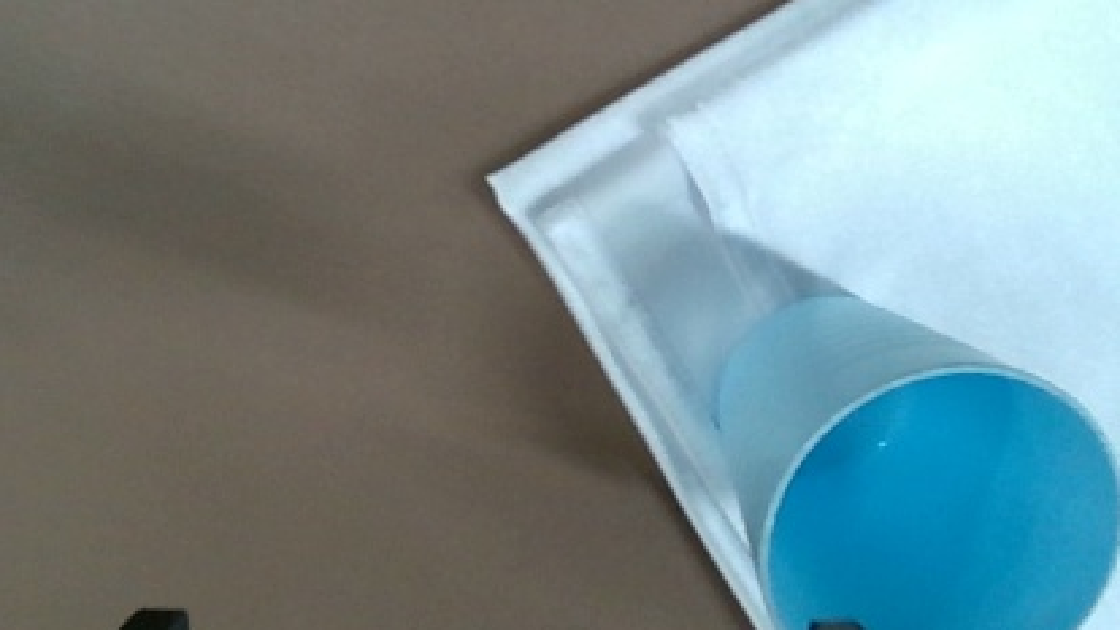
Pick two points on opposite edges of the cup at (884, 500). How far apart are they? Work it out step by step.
True size ≈ 8.6 cm
Edges: (717, 427), (1099, 594)
Size in the image = √((1099 − 717)² + (594 − 427)²) = 417 px
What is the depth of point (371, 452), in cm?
26.3
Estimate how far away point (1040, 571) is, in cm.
22.0
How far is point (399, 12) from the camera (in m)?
0.245
